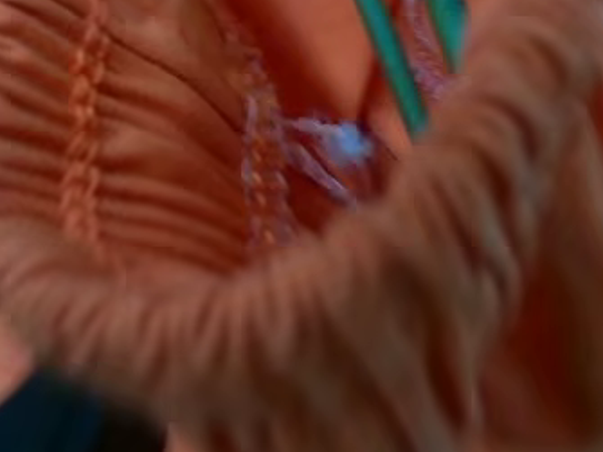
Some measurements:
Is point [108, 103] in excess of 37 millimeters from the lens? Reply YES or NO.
YES
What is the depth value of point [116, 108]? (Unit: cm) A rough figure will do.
8 centimeters
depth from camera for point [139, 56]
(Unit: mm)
81 millimeters
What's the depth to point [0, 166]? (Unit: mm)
69 millimeters
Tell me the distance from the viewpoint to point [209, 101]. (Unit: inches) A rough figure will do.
3 inches
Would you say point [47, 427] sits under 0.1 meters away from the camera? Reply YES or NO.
YES
